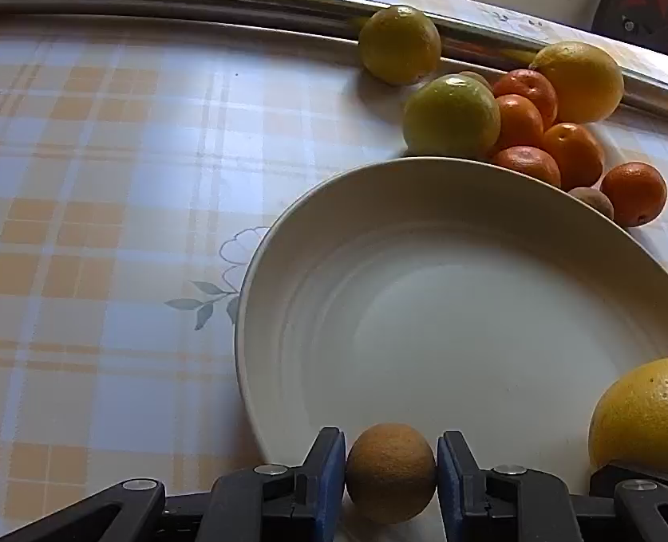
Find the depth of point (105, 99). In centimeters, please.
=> The distance from the camera to point (105, 99) is 27 cm.
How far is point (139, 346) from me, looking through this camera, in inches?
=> In this image, the depth of point (139, 346) is roughly 8 in.
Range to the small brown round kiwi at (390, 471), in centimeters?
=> From where the picture was taken, the small brown round kiwi at (390, 471) is about 13 cm away.
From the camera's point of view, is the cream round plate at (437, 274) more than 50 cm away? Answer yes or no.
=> no
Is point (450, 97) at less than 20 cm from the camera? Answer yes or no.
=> no
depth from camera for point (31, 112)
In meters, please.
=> The estimated depth of point (31, 112) from the camera is 0.26 m.
